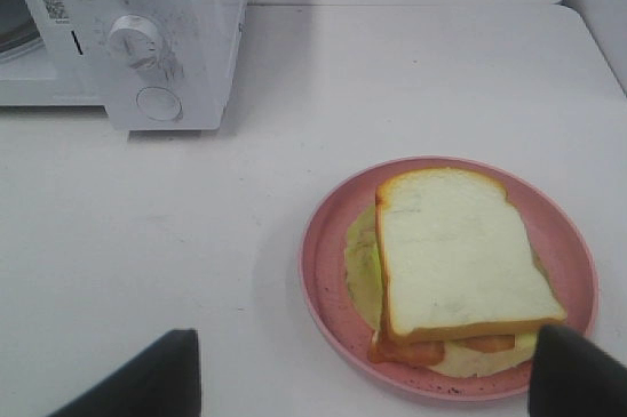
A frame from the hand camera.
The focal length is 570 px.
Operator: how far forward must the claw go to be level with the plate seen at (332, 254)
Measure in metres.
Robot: about 0.294 m
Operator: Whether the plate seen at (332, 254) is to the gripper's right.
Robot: no
